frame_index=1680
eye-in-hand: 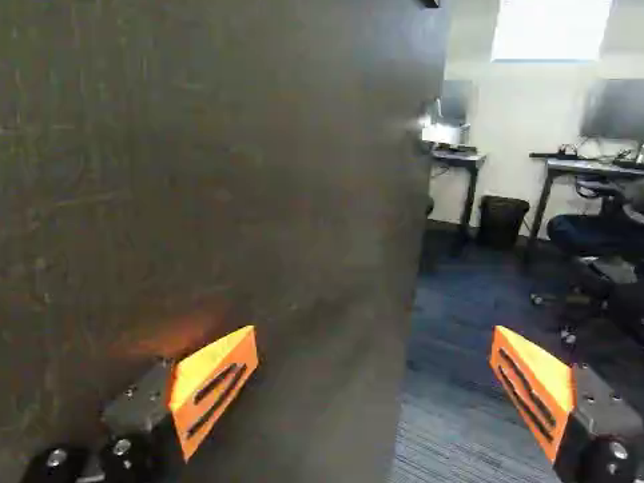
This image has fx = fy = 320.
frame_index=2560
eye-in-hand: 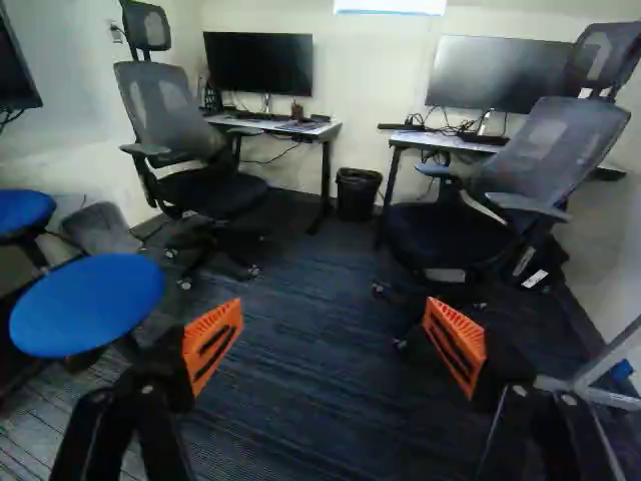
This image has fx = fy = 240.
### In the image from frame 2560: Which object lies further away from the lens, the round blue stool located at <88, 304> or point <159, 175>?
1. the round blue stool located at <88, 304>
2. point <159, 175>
2

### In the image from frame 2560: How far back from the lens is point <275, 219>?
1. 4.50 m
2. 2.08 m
2

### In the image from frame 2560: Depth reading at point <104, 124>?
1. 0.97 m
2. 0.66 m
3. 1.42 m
3

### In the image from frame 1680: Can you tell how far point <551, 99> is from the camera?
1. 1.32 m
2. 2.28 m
2

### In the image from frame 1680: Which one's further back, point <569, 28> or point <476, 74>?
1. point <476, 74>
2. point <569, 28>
1

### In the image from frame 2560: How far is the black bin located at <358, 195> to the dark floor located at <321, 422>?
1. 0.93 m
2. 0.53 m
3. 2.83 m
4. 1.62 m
4

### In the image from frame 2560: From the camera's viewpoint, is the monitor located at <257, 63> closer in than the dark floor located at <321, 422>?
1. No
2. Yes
1

